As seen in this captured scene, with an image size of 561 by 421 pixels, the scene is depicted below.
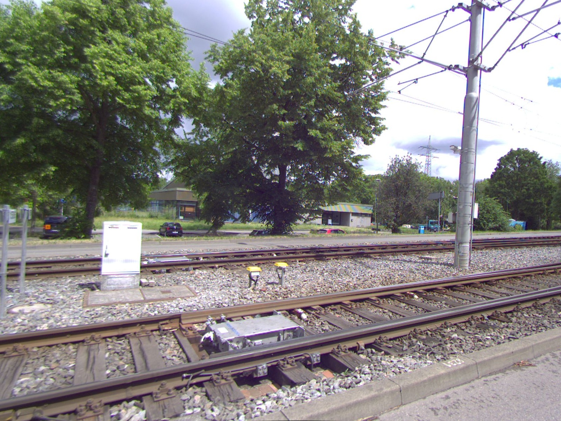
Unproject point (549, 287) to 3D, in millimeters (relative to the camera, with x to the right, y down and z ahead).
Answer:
(5196, 1421, 6363)

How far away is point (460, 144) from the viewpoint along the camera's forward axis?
9.46 m

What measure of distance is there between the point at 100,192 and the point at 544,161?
231ft

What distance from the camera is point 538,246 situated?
14.4 metres

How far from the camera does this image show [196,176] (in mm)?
18421

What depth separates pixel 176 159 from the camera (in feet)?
70.4

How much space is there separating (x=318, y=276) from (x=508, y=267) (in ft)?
16.4

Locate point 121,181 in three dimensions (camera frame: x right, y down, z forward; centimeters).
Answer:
(-740, -128, 1660)

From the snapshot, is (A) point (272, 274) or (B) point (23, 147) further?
(B) point (23, 147)

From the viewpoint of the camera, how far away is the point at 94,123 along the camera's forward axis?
624 inches

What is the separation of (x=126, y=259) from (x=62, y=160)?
35.2 ft

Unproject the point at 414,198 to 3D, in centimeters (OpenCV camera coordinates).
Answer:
(1234, -104, 3109)

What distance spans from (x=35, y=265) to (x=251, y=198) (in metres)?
13.1

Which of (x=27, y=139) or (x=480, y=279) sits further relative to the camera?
(x=27, y=139)

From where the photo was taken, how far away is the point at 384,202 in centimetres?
3218

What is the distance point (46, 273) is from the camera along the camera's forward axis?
7118mm

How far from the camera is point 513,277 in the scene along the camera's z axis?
7828 mm

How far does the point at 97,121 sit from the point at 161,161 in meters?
4.80

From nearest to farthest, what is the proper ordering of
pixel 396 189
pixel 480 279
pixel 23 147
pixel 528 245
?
pixel 480 279
pixel 23 147
pixel 528 245
pixel 396 189

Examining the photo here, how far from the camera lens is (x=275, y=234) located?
17278 mm

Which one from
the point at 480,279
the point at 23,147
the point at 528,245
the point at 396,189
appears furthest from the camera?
the point at 396,189

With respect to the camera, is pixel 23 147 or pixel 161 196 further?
pixel 161 196

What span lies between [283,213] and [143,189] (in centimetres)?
891
